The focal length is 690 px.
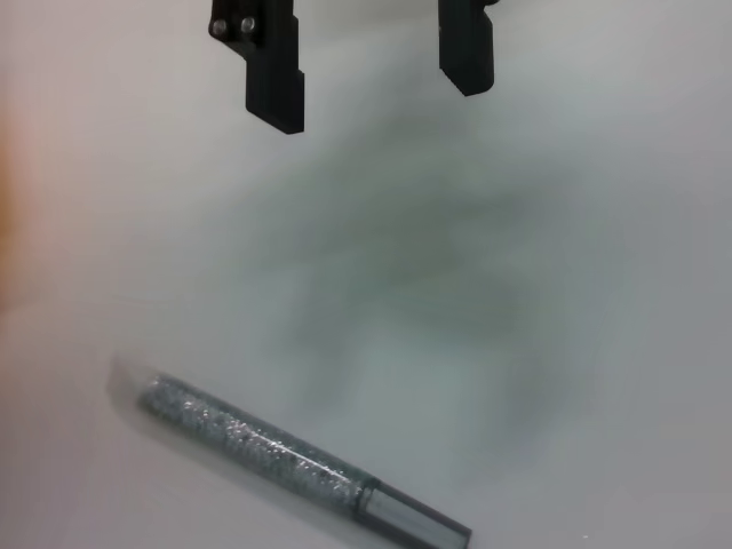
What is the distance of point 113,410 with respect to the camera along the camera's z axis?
0.793 ft

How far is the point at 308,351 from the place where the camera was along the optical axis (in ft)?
0.793

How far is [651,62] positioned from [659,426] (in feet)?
0.503

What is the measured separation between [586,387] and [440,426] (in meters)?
0.048

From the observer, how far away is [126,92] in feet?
1.046

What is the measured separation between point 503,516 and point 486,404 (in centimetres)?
3.4

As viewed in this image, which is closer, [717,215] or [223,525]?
[223,525]

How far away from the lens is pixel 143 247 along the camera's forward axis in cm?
27.5

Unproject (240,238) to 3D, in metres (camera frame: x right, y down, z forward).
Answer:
(-0.046, -0.015, 0.270)

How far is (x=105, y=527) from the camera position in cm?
22.2

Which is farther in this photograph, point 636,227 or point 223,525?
point 636,227

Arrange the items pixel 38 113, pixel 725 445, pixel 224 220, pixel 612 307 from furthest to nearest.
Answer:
pixel 38 113 > pixel 224 220 > pixel 612 307 > pixel 725 445

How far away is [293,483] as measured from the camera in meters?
0.212

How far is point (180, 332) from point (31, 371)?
0.055 meters

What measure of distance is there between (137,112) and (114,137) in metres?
0.016

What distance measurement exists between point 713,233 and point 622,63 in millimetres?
86

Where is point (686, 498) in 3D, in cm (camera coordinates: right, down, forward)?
(9.5, 6.4, 20.3)

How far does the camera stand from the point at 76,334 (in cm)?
25.9

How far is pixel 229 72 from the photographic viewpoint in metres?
0.316

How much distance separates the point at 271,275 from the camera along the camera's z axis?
26.0cm

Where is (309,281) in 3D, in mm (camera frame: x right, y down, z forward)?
(-18, 2, 256)

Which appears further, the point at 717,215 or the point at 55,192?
the point at 55,192

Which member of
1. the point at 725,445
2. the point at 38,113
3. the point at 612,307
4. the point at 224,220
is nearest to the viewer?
the point at 725,445
